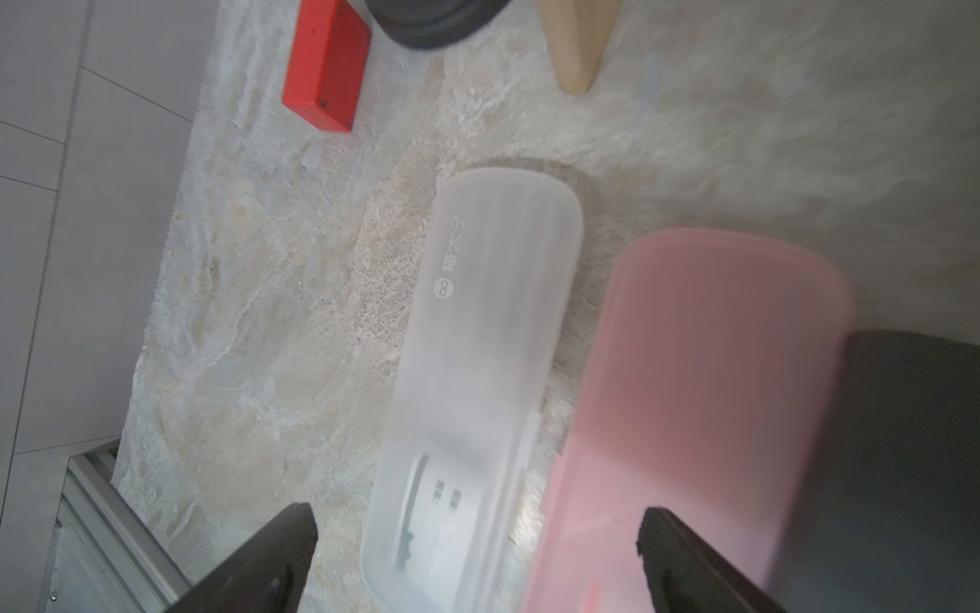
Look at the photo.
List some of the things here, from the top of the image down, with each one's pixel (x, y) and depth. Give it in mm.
- red block: [323, 79], 195 mm
- translucent white plastic case: [498, 266], 175 mm
- pink plastic case: [712, 364], 137 mm

